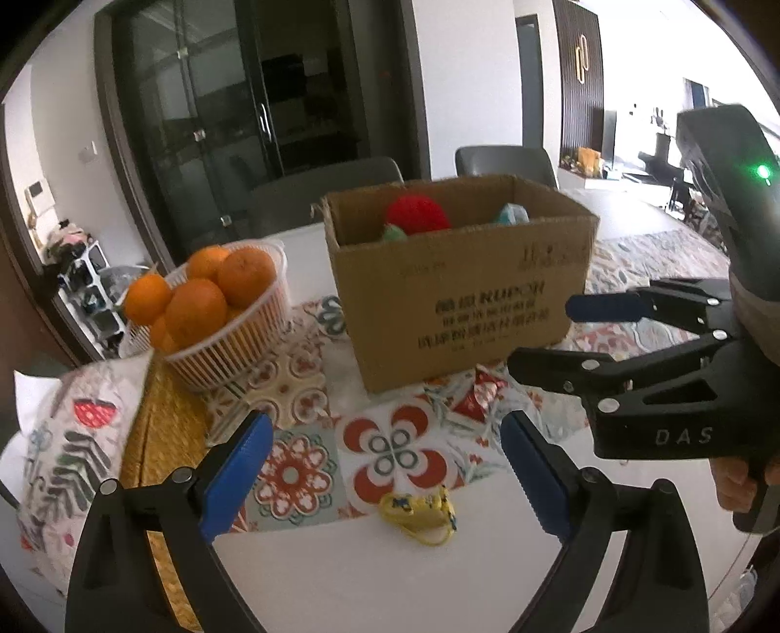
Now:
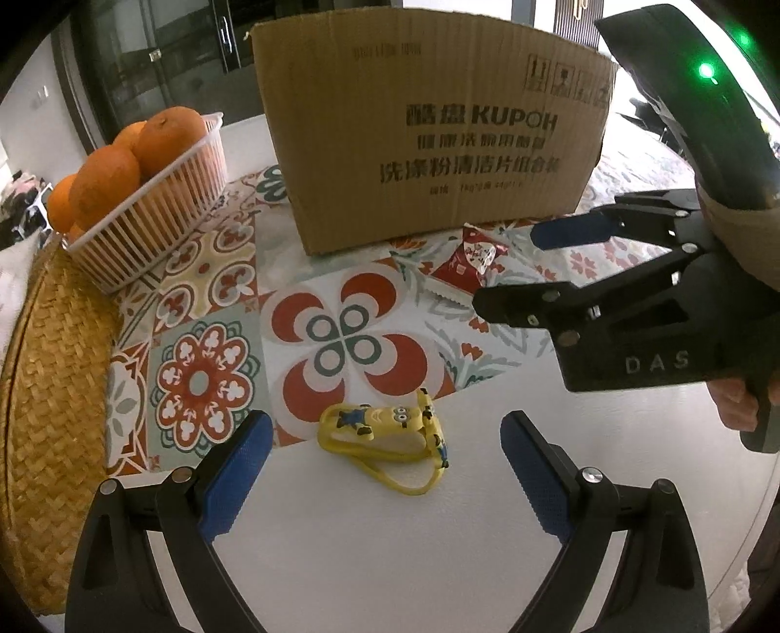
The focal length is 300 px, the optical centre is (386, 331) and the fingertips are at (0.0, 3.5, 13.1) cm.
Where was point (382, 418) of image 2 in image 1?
[418, 502]
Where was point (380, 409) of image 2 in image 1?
[417, 497]
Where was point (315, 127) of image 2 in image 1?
[375, 320]
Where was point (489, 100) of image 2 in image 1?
[492, 286]
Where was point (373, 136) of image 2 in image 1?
[413, 322]
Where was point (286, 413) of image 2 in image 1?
[356, 498]
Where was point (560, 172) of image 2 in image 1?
[549, 318]
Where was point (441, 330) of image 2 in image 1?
[456, 446]
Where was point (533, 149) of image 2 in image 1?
[527, 308]
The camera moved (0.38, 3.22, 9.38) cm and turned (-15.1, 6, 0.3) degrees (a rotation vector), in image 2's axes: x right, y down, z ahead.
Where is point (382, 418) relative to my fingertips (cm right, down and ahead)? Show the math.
In image 1: (418, 502)
Lens distortion: too large to triangulate
Depth ≈ 11.4 cm
Right of the camera = (x − centre x) × depth / focal length = (382 − 386) × 11.4 / 300 = -0.2 cm
Down from the camera = (y − centre y) × depth / focal length = (418 − 331) × 11.4 / 300 = 3.3 cm
From the fingertips = (right, down, depth) − fingertips = (-0.2, 3.3, 11.4) − (0.0, 3.5, 13.1) = (-0.2, -0.2, -1.7) cm
Between the fingers? yes
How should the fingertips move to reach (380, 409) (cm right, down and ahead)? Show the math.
In image 1: (417, 497)
Lens distortion: too large to triangulate
Depth ≈ 12.0 cm
Right of the camera = (x − centre x) × depth / focal length = (380 − 386) × 12.0 / 300 = -0.2 cm
Down from the camera = (y − centre y) × depth / focal length = (409 − 331) × 12.0 / 300 = 3.1 cm
From the fingertips = (right, down, depth) − fingertips = (-0.2, 3.1, 12.0) − (0.0, 3.5, 13.1) = (-0.2, -0.4, -1.1) cm
Between the fingers? yes
